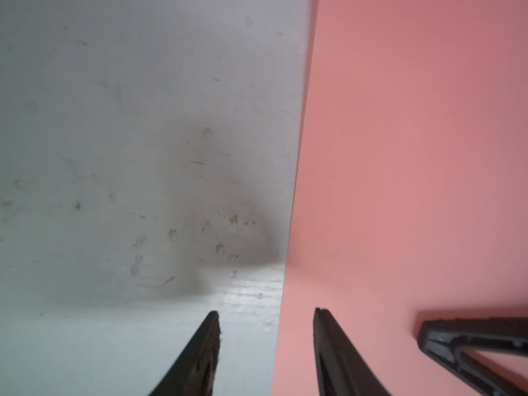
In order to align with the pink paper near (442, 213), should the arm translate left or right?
right
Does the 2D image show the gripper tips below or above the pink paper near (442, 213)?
below
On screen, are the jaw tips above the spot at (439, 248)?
no
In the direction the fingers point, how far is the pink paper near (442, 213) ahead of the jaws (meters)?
0.040
